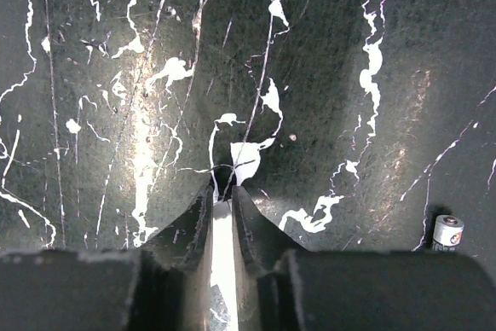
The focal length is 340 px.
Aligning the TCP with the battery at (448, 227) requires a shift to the right.
